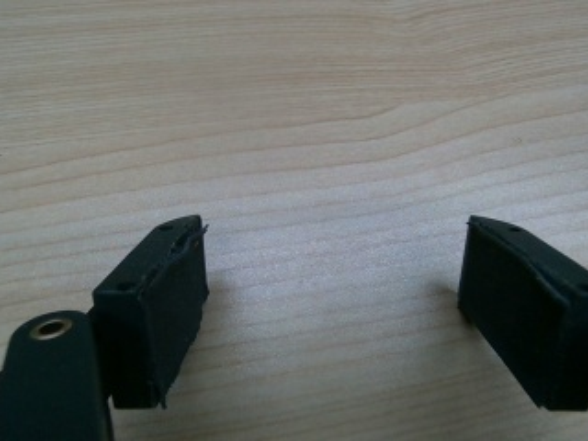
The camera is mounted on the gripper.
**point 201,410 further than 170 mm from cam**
no

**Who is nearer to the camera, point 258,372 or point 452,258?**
point 258,372

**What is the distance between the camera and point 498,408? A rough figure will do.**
127 mm

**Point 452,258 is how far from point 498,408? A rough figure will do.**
52 mm

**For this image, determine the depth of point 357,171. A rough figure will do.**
171 mm

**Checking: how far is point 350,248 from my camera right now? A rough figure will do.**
146 mm

